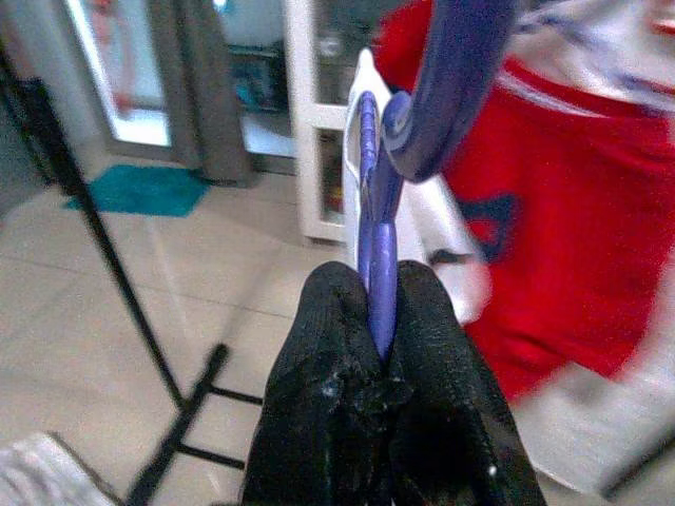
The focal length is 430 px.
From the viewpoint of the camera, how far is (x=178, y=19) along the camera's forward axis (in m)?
1.280

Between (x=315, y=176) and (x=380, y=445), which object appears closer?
(x=380, y=445)

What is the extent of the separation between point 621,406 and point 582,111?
35.7 cm

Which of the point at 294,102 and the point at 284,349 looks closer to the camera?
the point at 284,349

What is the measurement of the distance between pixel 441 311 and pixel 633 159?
31.2 centimetres

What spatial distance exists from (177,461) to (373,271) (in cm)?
98.0

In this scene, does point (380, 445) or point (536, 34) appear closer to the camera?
point (380, 445)

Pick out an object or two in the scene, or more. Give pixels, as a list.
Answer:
- hanger [373, 212]

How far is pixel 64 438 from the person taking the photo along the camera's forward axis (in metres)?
0.928

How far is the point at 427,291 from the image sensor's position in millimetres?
81

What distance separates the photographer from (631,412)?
0.486m

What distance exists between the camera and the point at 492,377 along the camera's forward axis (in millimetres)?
65

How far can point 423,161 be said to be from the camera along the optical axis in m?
0.063

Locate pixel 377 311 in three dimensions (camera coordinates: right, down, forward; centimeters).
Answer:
(0.7, 1.1, 7.8)

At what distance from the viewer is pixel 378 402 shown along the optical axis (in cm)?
6.3

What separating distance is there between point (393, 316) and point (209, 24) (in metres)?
1.435

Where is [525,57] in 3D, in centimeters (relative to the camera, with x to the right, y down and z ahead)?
(15.8, -16.1, 35.8)

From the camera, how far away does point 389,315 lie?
0.077 m
